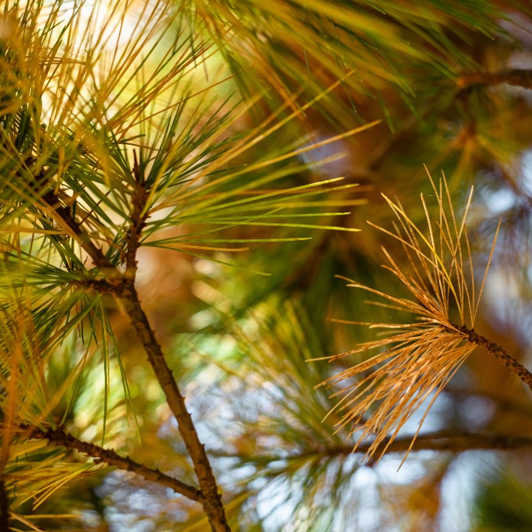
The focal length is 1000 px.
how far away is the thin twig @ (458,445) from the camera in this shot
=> 67.2 cm
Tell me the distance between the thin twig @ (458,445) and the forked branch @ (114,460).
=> 25.7 cm
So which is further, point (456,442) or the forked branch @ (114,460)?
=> Point (456,442)
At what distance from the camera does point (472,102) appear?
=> 75.0 cm
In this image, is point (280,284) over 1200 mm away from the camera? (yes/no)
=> No
